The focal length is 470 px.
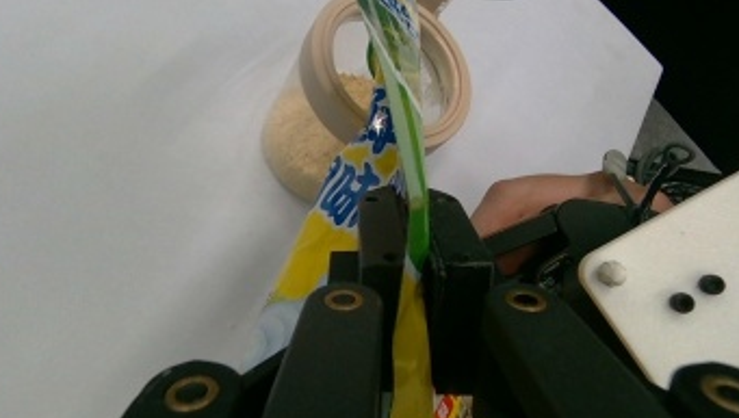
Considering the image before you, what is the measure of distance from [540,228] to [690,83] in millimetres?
1291

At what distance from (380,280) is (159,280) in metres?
0.181

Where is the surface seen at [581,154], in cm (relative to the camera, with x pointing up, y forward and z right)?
(4.4, 38.4, 17.1)

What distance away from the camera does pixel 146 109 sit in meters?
0.250

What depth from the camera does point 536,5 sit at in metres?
0.413

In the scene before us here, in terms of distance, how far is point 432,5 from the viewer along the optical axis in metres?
0.229

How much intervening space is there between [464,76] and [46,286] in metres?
0.216

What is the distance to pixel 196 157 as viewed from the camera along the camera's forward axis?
0.834ft

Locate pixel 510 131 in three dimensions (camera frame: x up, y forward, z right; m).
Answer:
(0.059, 0.359, 0.106)

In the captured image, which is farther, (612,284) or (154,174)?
(154,174)

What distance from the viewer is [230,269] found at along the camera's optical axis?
9.65 inches

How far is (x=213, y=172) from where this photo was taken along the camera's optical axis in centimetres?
25.6

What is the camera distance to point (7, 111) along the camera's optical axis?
22.2 centimetres

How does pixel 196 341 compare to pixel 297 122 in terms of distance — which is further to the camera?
pixel 297 122

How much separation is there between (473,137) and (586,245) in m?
0.205

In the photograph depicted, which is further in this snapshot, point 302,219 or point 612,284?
point 302,219

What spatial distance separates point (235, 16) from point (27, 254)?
17.7 cm

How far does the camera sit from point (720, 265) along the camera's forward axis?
0.363ft

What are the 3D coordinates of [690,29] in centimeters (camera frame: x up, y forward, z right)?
(39.3, 104.8, 70.0)

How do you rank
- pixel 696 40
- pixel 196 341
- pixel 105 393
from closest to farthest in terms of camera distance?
pixel 105 393
pixel 196 341
pixel 696 40

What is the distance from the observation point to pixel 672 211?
0.382 feet

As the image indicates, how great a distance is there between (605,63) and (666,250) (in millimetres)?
373

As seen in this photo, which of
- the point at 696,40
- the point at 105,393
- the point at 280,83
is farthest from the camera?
the point at 696,40
